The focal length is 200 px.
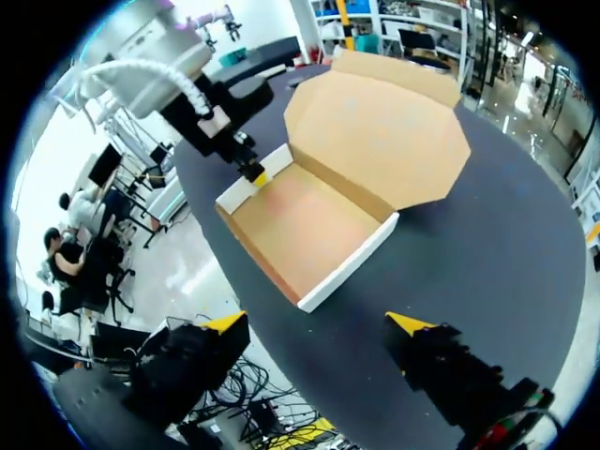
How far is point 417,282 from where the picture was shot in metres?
0.200

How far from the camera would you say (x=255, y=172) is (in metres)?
0.252

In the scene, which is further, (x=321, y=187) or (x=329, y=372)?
(x=321, y=187)

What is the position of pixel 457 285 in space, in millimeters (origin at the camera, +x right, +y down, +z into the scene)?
(174, 54, 186)

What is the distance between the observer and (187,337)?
65mm

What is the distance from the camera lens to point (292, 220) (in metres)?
0.263

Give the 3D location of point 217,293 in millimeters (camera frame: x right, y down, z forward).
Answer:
(-586, 325, 1072)

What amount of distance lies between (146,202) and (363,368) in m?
1.897

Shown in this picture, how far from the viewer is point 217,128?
172 millimetres

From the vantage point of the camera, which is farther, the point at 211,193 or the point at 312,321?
the point at 211,193

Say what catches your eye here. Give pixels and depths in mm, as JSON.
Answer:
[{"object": "box", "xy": [305, 230], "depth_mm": 254}]

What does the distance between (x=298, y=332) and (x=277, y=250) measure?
4.13 inches

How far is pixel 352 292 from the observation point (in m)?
0.212

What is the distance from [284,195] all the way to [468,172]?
31.7 cm

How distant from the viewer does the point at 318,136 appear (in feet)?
0.789

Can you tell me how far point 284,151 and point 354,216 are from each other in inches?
6.17

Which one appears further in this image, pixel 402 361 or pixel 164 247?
pixel 164 247

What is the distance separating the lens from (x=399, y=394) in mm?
151
